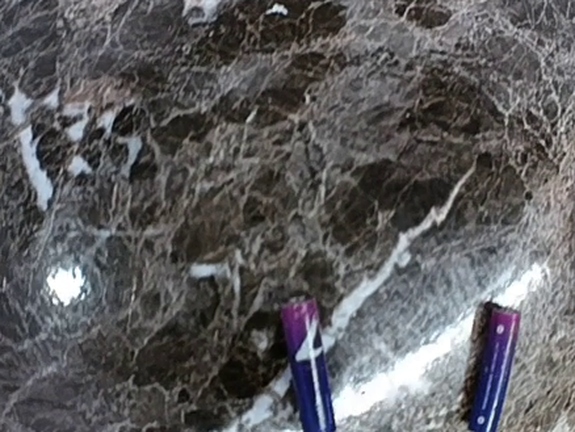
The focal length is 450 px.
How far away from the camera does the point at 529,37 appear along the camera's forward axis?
0.454 feet

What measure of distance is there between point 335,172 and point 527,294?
3.09 inches

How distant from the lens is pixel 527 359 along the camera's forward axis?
0.138 metres

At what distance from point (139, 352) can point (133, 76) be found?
0.082m

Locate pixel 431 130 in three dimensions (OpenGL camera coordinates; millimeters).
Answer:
(45, 27, -134)

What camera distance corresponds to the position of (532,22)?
0.139 m

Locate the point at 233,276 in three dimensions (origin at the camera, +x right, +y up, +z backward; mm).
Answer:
(-16, -17, -127)

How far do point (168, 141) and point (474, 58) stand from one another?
0.334 feet

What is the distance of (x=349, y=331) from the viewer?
0.131m

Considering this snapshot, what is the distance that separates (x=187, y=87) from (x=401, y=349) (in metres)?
0.102

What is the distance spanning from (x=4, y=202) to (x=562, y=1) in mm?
211

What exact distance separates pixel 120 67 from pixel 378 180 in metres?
0.084

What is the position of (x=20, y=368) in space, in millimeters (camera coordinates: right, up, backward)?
(-85, -48, -120)

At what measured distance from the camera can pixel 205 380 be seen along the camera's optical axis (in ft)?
0.414

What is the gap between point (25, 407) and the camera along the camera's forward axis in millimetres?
120

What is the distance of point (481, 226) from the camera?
135 mm

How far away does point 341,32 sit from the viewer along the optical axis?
0.430 feet

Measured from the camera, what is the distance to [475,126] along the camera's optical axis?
0.135 meters
